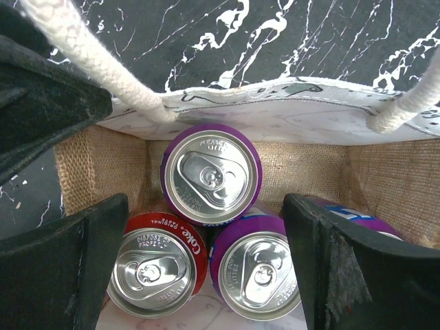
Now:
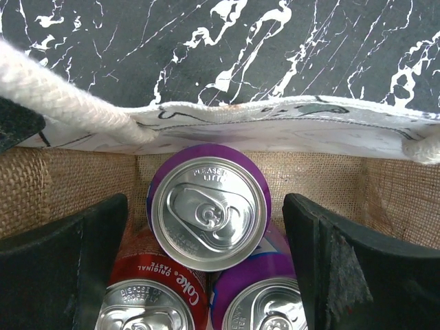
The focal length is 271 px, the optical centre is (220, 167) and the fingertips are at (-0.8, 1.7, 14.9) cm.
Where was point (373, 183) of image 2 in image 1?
[354, 170]
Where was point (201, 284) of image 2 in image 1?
[202, 240]
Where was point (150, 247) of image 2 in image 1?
[160, 209]
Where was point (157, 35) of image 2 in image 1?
[170, 38]
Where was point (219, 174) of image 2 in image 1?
[220, 145]
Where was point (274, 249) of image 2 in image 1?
[263, 213]
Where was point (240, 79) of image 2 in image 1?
[241, 78]
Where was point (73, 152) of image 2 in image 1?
[103, 129]
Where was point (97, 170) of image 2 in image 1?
[119, 148]
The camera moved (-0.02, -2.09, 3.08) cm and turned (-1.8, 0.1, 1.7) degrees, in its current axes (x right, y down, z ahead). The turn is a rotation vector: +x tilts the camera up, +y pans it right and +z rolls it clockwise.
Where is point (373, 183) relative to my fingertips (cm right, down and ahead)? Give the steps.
Same point in image 1: (354, 170)
Lens distortion: small
Corrected for the turn = (354, 170) rotated by (1.8, -0.1, -1.7) degrees = (353, 158)
Shift in y = 158 - 183 = -25 px
Pixels from centre = 158 - 167 = -9 px
Depth = (focal length * move down - pixels from centre * move ahead) / shift = (271 * (-2.09) - (-9) * 3.08) / (-25) = (-566.39 - (-27.72)) / (-25) = -538.67 / (-25) = 21.5 cm
Right of the camera ≈ 12.3 cm
Down from the camera ≈ 1.3 cm
From the fingertips = (right, down, depth) - fingertips = (12.3, 1.3, 21.5) - (-0.8, 1.7, 14.9) = (13.1, -0.4, 6.6) cm
Would closing now pinch that exact spot? no
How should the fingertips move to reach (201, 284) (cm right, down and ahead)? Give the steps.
Same point in image 1: (202, 240)
Lens distortion: small
Corrected for the turn = (202, 240) rotated by (1.8, -0.1, -1.7) degrees = (204, 231)
Shift in y = 231 - 284 = -53 px
Pixels from centre = 231 - 167 = 64 px
Depth = (focal length * move down - pixels from centre * move ahead) / shift = (271 * (-2.09) - 64 * 3.08) / (-53) = (-566.39 - 197.12) / (-53) = -763.51 / (-53) = 14.4 cm
Right of the camera = (x - centre x) * depth / focal length = (201 - 220) * 14.4 / 271 = -1.0 cm
Down from the camera = (y - centre y) * depth / focal length = (284 - 167) * 14.4 / 271 = 6.2 cm
From the fingertips = (right, down, depth) - fingertips = (-1.0, 6.2, 14.4) - (-0.8, 1.7, 14.9) = (-0.2, 4.5, -0.5) cm
Would closing now pinch that exact spot? no
